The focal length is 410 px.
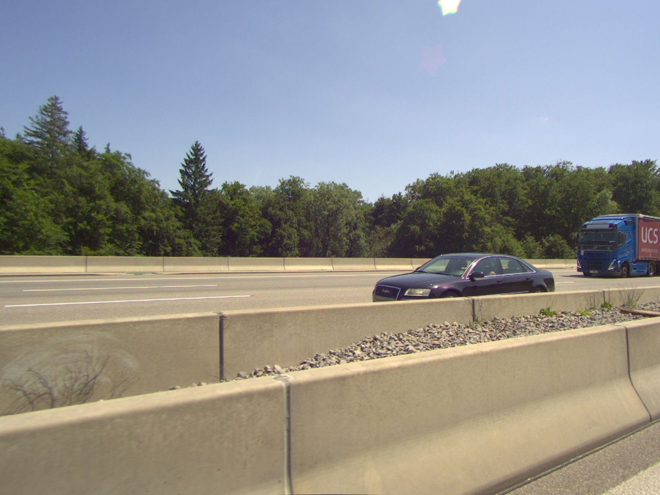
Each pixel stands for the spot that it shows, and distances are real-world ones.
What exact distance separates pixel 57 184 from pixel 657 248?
64.3 meters

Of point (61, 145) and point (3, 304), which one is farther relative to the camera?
point (61, 145)

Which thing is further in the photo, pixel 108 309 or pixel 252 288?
pixel 252 288

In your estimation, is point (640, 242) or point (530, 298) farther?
point (640, 242)

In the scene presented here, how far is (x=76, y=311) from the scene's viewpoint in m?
8.61

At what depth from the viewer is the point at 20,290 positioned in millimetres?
11788

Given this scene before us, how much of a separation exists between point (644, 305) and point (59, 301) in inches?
488

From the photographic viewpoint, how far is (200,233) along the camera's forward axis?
69.5 metres

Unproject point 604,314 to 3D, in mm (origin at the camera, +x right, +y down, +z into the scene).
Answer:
(4216, 982, 6211)

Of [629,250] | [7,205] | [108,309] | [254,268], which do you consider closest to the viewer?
[108,309]

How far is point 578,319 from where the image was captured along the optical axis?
560cm

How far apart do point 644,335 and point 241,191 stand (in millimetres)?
77490

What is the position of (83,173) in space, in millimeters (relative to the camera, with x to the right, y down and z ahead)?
(-28429, -8255, 47024)

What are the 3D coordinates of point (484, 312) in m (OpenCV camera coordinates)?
(2.19, 0.88, 5.74)

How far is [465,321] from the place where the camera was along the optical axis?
17.6 ft

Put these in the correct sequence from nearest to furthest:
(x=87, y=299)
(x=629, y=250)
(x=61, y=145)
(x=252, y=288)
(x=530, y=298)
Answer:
(x=530, y=298) → (x=87, y=299) → (x=252, y=288) → (x=629, y=250) → (x=61, y=145)

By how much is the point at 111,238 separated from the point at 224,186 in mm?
26502

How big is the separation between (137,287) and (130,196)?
43.5 m

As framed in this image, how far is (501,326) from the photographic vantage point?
5.14 metres

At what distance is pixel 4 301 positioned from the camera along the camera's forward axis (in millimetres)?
9711

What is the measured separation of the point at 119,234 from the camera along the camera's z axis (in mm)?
51834

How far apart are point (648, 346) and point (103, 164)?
62.5 metres

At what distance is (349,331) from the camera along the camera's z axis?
4578 millimetres
